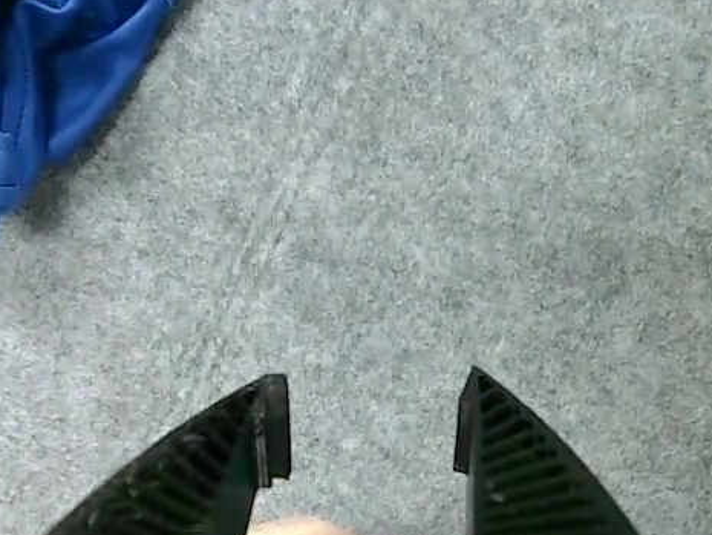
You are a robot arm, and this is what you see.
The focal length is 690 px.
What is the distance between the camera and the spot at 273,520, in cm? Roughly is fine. 26 cm
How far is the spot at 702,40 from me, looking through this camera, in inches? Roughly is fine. 10 in
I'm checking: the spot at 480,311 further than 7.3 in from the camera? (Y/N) Y
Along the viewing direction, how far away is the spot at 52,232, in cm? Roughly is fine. 25 cm
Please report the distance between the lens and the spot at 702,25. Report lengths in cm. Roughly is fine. 25 cm
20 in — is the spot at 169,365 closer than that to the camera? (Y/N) Y
